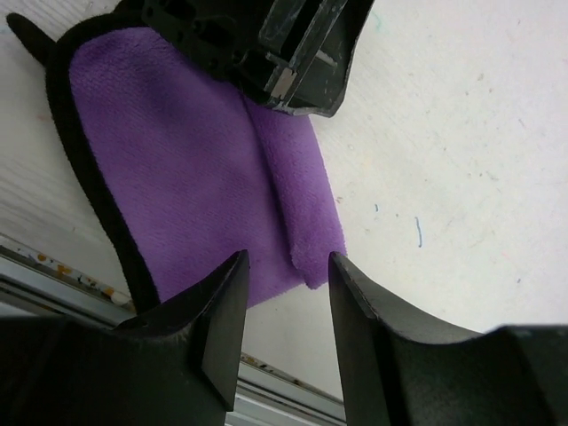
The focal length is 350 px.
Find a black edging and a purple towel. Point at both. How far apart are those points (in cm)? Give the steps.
Black edging: at (58, 84), depth: about 15.0 cm
Purple towel: at (214, 175), depth: about 18.3 cm
Gap across the image: about 7.1 cm
Depth gap = 18.3 - 15.0 = 3.3 cm
Straight-line distance = sqrt(gap across the image^2 + depth gap^2) = sqrt(7.1^2 + 3.3^2) = 7.8 cm
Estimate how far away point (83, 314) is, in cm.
17.6
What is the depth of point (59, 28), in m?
0.160
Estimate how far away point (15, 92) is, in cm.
15.6
